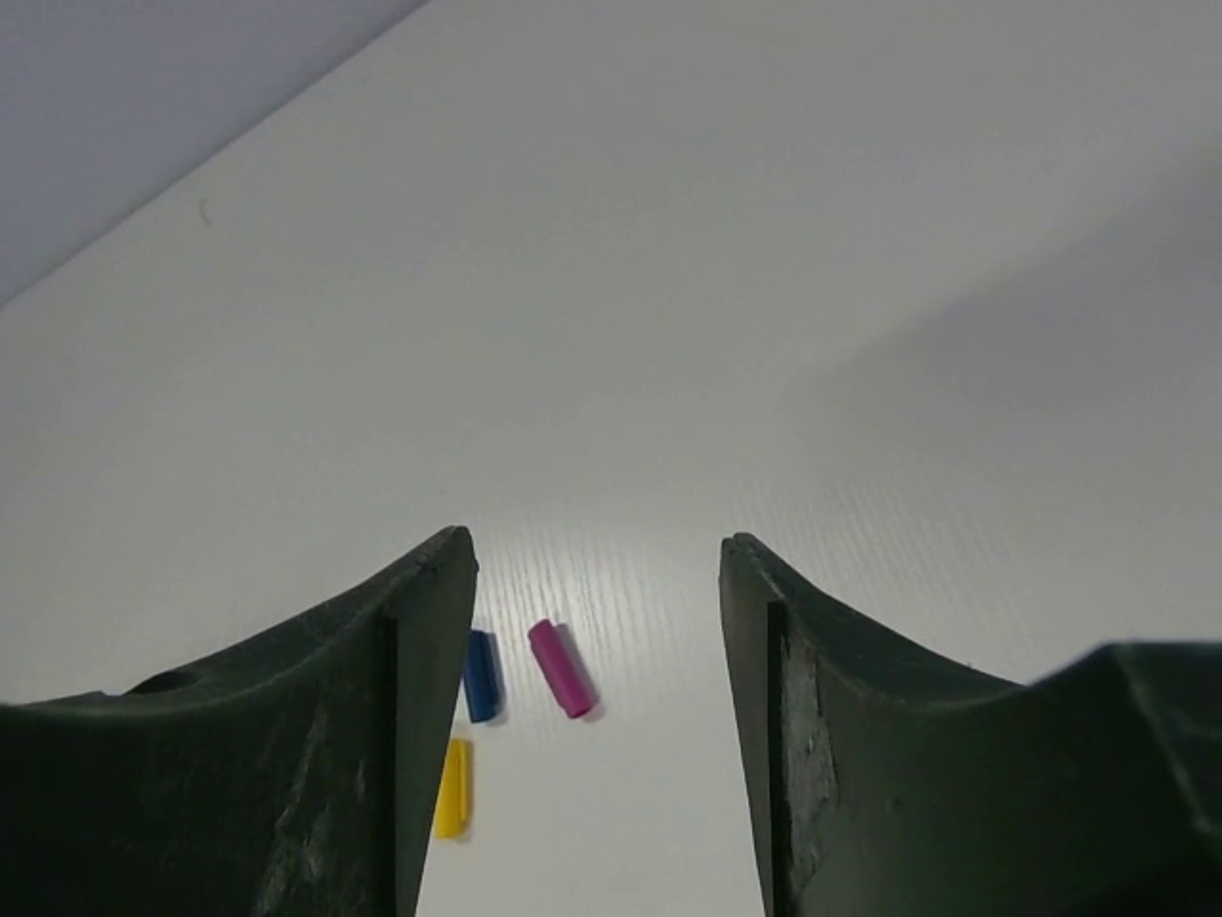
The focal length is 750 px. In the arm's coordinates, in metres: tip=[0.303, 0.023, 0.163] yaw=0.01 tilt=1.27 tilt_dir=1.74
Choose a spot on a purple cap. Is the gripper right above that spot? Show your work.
Purple cap: at (558, 663)
Spot straight below the gripper: (810, 624)
Error right in the picture ≈ -0.104 m
Error up in the picture ≈ -0.011 m
Picture right, in the arm's axes = (cos(yaw), sin(yaw)) = (cos(0.01), sin(0.01)) = (1.000, 0.010)
Picture up, in the arm's axes = (-sin(yaw), cos(yaw)) = (-0.010, 1.000)
Move = error right * picture right + error up * picture up = -0.104 * (1.000, 0.010) + (-0.011) * (-0.010, 1.000) = (-0.104, -0.012) m
Target = tip + move = (0.303, 0.023) + (-0.104, -0.012) = (0.199, 0.011) m
Length of the move = sqrt((-0.104)^2 + (-0.012)^2) = 0.105 m
Lined up (within 0.02 m)? 0.105 >= 0.02, so no
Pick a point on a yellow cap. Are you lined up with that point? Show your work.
Yellow cap: at (451, 812)
Spot straight below the gripper: (810, 624)
Error right in the picture ≈ -0.158 m
Error up in the picture ≈ -0.070 m
Picture right, in the arm's axes = (cos(yaw), sin(yaw)) = (cos(0.01), sin(0.01)) = (1.000, 0.010)
Picture up, in the arm's axes = (-sin(yaw), cos(yaw)) = (-0.010, 1.000)
Move = error right * picture right + error up * picture up = -0.158 * (1.000, 0.010) + (-0.070) * (-0.010, 1.000) = (-0.157, -0.072) m
Target = tip + move = (0.303, 0.023) + (-0.157, -0.072) = (0.146, -0.049) m
Length of the move = sqrt((-0.157)^2 + (-0.072)^2) = 0.173 m
Lined up (within 0.02 m)? 0.173 >= 0.02, so no
